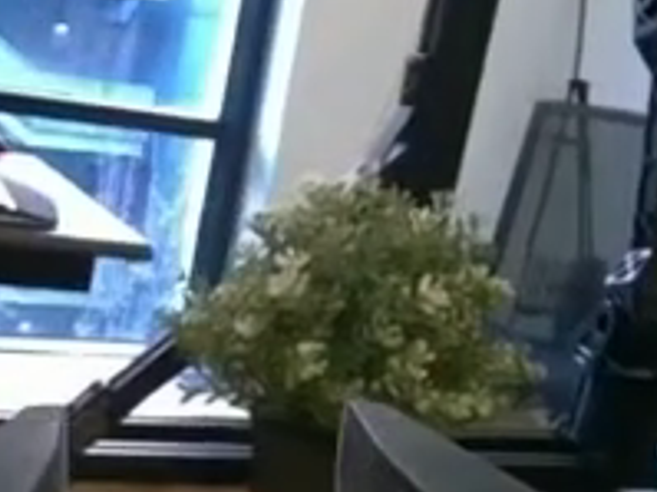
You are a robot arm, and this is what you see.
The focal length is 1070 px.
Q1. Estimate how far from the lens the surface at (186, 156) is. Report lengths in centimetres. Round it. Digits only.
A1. 356

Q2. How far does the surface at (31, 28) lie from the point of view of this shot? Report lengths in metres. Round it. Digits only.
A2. 3.26

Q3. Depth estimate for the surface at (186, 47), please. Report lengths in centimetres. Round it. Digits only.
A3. 348

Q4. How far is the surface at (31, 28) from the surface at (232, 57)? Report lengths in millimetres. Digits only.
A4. 668

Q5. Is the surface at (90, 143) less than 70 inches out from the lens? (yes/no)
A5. no

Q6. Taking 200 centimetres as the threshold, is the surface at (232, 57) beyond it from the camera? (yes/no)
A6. yes

